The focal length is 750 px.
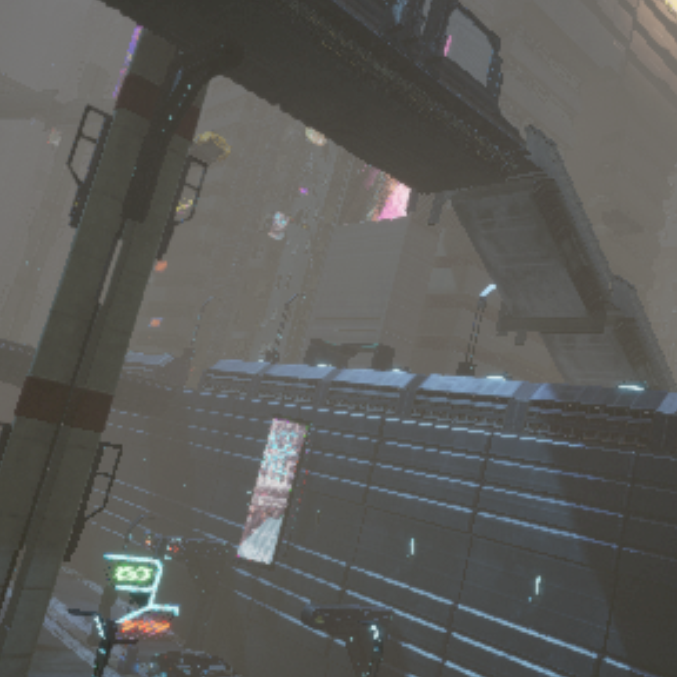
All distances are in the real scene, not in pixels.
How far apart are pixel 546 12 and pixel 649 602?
47.8 meters

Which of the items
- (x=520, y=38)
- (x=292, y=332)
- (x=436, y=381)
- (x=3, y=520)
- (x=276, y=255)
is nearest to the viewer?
(x=3, y=520)

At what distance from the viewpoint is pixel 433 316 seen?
171 ft

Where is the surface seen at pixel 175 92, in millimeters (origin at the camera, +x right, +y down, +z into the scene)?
(-4350, -6930, 23045)

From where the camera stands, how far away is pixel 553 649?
21611mm

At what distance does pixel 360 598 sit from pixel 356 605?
6.64ft

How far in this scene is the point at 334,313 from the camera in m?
56.4

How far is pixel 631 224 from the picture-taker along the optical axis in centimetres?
5466

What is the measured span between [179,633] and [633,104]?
2139 inches

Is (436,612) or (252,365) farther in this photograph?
(252,365)

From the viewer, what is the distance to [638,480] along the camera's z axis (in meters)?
21.0

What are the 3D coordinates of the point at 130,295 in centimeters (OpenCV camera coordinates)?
(-570, -120, 2348)

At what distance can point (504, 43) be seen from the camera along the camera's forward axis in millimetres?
55028

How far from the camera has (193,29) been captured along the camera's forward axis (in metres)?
21.9

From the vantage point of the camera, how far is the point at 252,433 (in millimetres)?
38645

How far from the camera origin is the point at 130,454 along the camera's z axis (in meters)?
49.3

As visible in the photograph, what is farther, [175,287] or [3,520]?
[175,287]

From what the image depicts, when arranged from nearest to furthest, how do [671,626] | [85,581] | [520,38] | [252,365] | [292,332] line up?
1. [671,626]
2. [252,365]
3. [85,581]
4. [520,38]
5. [292,332]

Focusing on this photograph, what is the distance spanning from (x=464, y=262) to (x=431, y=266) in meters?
2.80

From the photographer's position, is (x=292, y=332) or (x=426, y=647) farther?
(x=292, y=332)

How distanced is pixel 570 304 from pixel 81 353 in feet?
56.4

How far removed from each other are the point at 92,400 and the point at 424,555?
40.9ft

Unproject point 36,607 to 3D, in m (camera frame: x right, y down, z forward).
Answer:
(-7.83, 7.31, 22.12)
